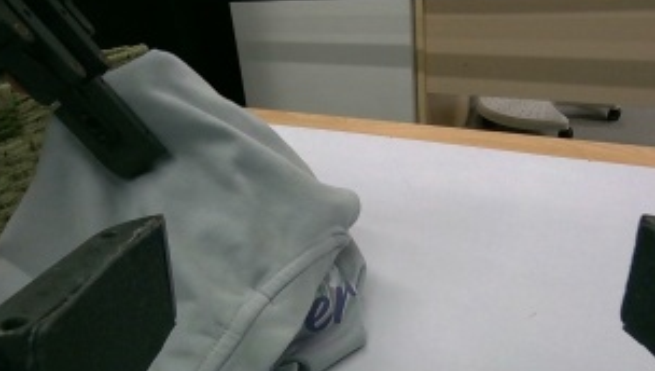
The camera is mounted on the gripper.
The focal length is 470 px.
Taking 4 cm as the threshold, is the spot at (37,309) beyond it from the camera? Answer in JSON. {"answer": true}
What is the depth value of the worktop at (522,266) in centimetres? Answer in JSON. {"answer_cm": 29.7}
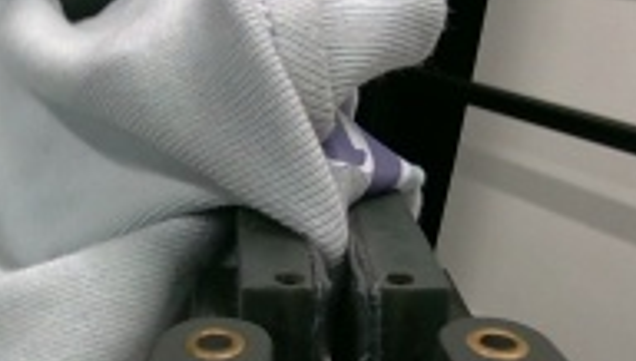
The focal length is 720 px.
Taking 4 cm as the threshold, is the spot at (34,293) beyond it from the camera? Answer in JSON. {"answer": true}
What is the depth value of the spot at (574,197) in centimetres? Answer in JSON. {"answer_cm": 162.2}
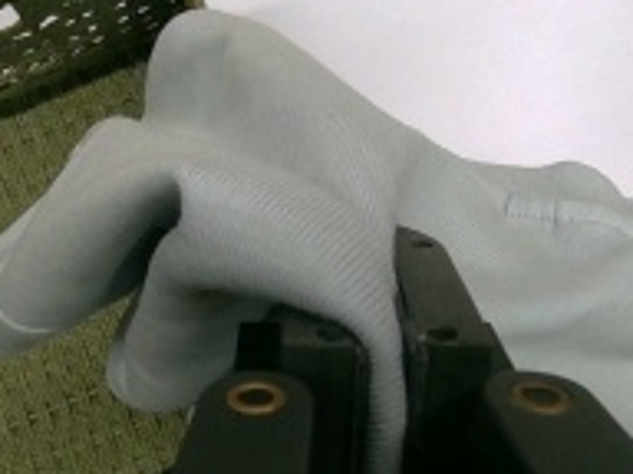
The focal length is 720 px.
Taking 4 cm as the threshold, is the garment at (328,215) beyond it from the camera? Answer in JSON. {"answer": true}
What is the depth value of the spot at (506,8) in centimetres? Answer in JSON. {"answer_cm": 44.9}
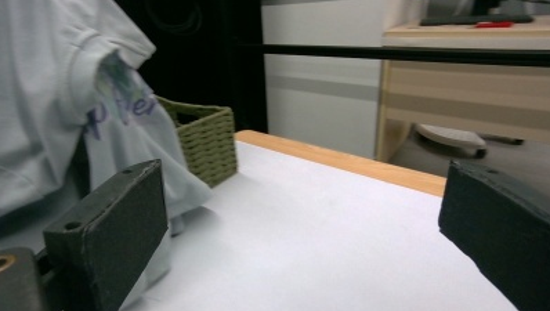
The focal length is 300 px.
Taking 64 cm as the threshold, is the spot at (382,13) beyond it from the camera? Answer in JSON. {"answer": true}
What is the depth value of the spot at (397,22) in centimetres? Answer in JSON. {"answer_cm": 150.0}
